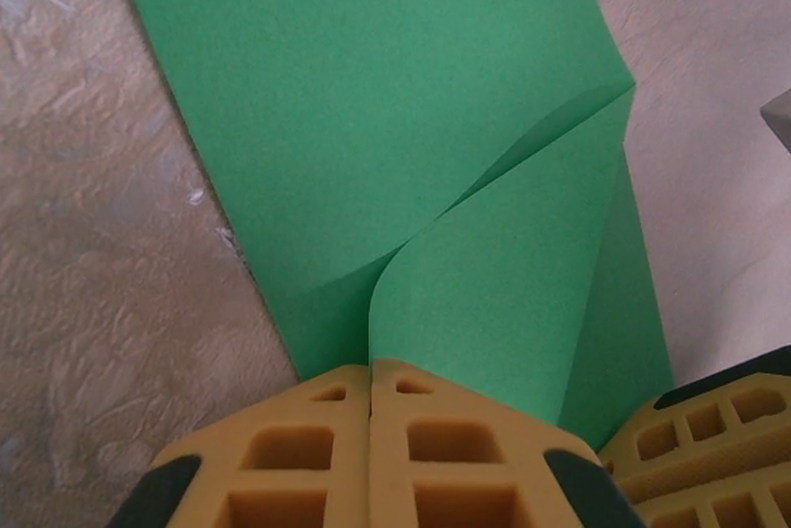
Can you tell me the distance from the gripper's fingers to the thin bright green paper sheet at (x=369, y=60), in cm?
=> 5.6 centimeters
